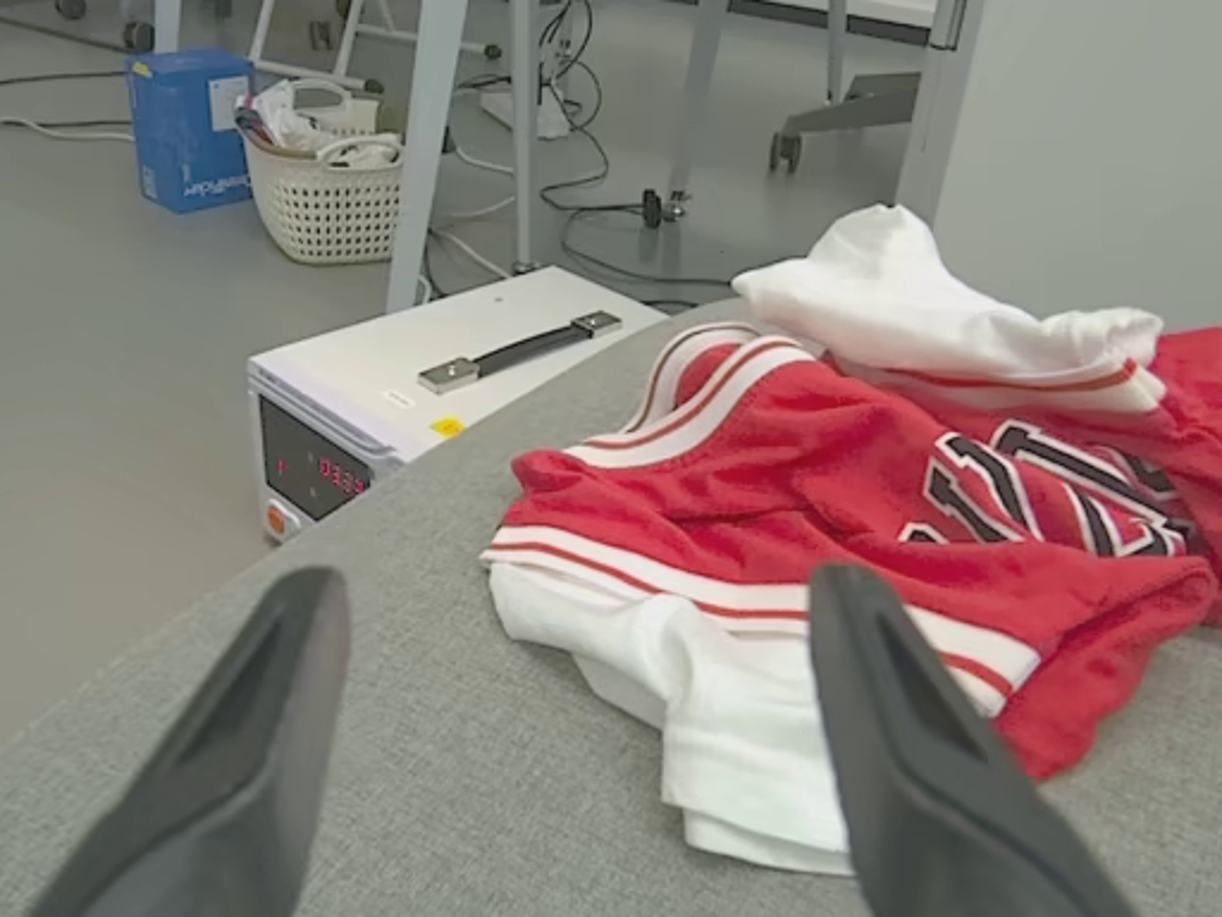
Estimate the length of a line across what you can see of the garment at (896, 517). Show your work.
True size: about 15.4 cm
Opposite edges: (743, 325), (1084, 753)
Apparent size = sqrt((1084 - 743)^2 + (753 - 325)^2) = 547 px
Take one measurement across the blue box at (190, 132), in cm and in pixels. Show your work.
True size: about 21.6 cm
Opposite edges: (189, 51), (192, 211)
Apparent size = sqrt((192 - 189)^2 + (211 - 51)^2) = 160 px
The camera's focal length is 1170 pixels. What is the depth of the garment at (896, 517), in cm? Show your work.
Distance from the camera = focal length * true size / apparent size = 1170 * 15.4 / 547 = 32.9 cm
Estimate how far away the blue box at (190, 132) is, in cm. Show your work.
Distance from the camera = focal length * true size / apparent size = 1170 * 21.6 / 160 = 157.9 cm
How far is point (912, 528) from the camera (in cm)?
31.5
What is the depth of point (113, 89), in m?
2.312
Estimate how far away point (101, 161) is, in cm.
196.3
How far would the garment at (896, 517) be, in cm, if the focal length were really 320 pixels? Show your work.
Distance from the camera = focal length * true size / apparent size = 320 * 15.4 / 547 = 9.0 cm
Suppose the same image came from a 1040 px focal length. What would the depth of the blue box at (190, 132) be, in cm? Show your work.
Distance from the camera = focal length * true size / apparent size = 1040 * 21.6 / 160 = 140.4 cm
